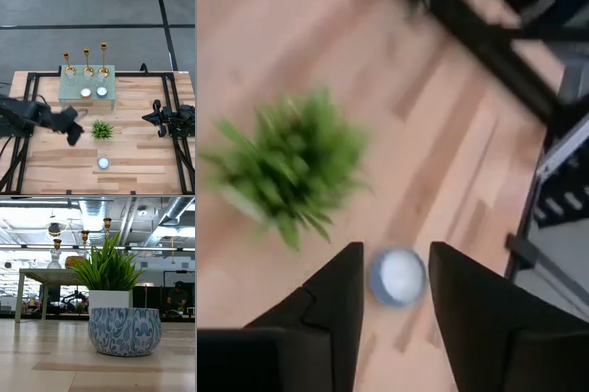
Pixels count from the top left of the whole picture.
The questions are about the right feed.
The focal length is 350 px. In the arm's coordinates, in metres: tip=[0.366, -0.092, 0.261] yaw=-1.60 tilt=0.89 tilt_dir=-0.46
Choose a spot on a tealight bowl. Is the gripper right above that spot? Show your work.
Tealight bowl: at (396, 276)
Going straight down, the gripper lands at: (249, 328)
Offset right in the picture ≈ 0.138 m
Offset up in the picture ≈ 0.054 m
Picture right, in the arm's axes = (cos(yaw), sin(yaw)) = (cos(-1.60), sin(-1.60)) = (-0.029, -1.000)
Picture up, in the arm's axes = (-sin(yaw), cos(yaw)) = (1.000, -0.029)
Move = offset right * picture right + offset up * picture up = 0.138 * (-0.029, -1.000) + 0.054 * (1.000, -0.029) = (0.050, -0.140) m
Target = tip + move = (0.366, -0.092) + (0.050, -0.140) = (0.416, -0.232) m
Distance to move = sqrt(0.050^2 + (-0.140)^2) = 0.149 m
Lined up (within 0.02 m)? 0.149 >= 0.02, so no
